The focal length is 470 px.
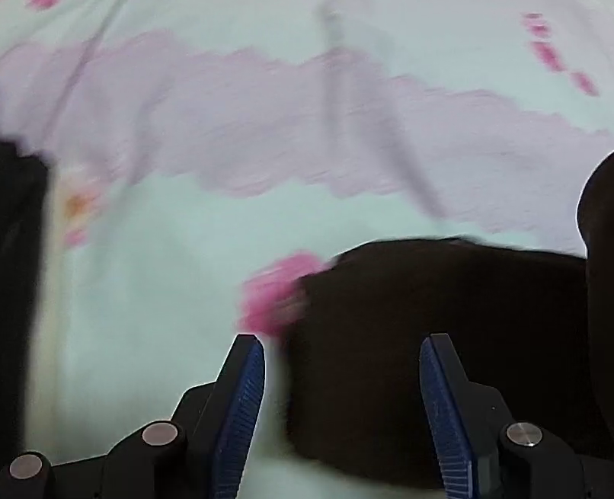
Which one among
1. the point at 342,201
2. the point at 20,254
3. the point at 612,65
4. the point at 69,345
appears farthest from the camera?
the point at 612,65

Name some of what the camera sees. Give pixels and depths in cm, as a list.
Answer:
- pink flowered bedspread (270, 14): 36.4 cm

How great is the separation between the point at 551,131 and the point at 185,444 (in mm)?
420

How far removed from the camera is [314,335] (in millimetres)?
260

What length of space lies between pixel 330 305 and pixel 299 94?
0.177 meters

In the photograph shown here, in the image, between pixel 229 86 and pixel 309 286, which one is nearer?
pixel 309 286

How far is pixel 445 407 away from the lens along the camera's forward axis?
8.1 centimetres

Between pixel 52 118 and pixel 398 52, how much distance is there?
0.959 ft

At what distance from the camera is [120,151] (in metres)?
0.320

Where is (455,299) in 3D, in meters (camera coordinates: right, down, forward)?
(0.081, 0.028, 0.248)

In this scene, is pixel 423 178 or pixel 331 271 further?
pixel 423 178

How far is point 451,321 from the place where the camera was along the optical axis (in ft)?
0.803

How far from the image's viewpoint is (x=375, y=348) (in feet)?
0.836

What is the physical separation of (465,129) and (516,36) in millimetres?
155

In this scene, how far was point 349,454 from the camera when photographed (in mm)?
240

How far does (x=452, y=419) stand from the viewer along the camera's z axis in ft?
0.250

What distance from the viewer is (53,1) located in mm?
333

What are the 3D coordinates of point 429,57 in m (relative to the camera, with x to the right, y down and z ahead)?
(0.107, -0.170, 0.383)
